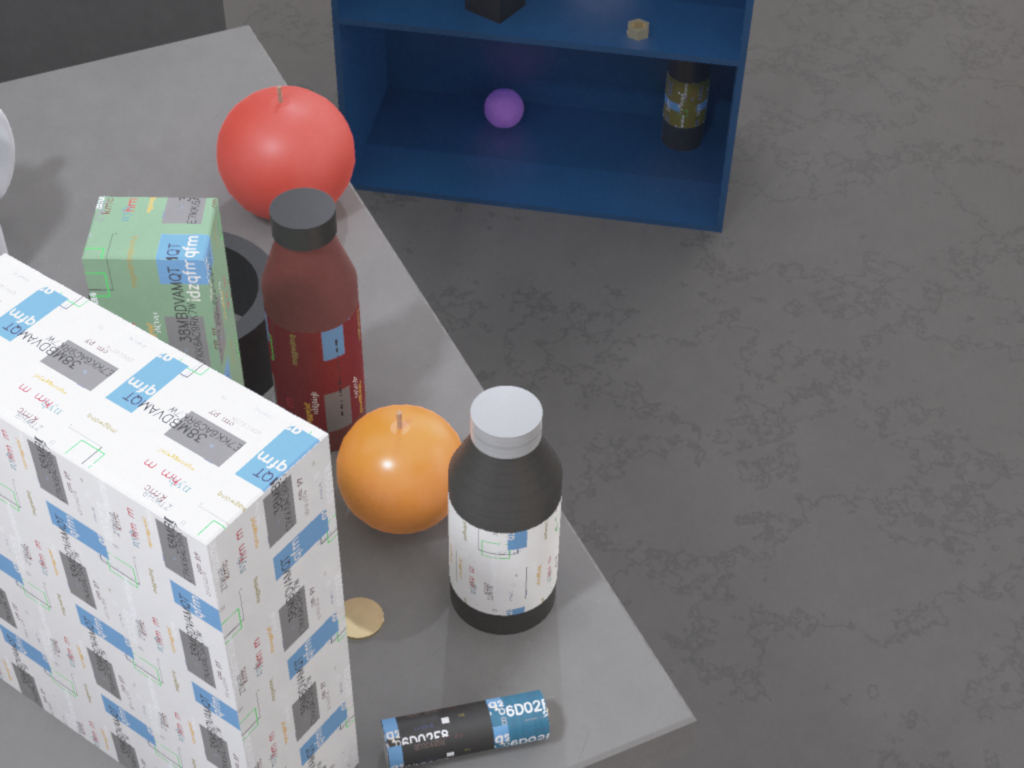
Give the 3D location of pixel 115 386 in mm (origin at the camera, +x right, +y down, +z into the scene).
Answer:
(-137, 1, 563)

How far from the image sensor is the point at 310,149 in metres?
0.903

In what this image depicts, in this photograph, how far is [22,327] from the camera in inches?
22.98

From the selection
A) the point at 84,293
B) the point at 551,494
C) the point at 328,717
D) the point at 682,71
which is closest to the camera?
the point at 328,717

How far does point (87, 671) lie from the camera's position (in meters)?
0.650

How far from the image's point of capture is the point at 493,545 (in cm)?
70.0

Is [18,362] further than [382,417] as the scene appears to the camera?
No

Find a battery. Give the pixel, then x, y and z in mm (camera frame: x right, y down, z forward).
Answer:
(465, 729), at (-20, 146, 687)

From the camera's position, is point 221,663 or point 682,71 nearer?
point 221,663

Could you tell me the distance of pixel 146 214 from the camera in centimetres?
64.9

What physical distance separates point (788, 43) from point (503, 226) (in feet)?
2.084

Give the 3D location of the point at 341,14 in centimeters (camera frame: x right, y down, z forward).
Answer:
(-21.8, -47.1, 207.6)

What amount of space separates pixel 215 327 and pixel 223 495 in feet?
0.468

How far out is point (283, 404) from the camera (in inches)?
31.77

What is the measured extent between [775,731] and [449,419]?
929 mm

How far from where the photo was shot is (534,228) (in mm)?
2211

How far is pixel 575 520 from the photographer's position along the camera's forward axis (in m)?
1.847

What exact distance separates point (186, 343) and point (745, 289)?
1.535m
